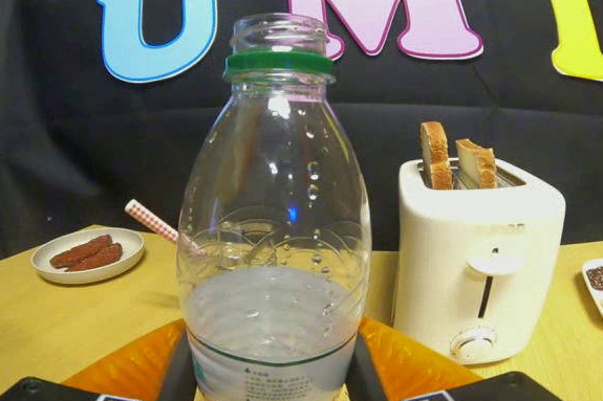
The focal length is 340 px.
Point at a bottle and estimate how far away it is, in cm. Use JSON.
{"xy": [276, 219], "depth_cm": 9.2}
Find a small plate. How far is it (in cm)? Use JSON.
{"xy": [126, 237], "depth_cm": 55.2}
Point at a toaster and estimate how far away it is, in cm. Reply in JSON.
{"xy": [480, 235], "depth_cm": 18.3}
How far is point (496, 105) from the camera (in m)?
0.45
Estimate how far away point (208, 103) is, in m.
0.59
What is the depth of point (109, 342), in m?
0.27
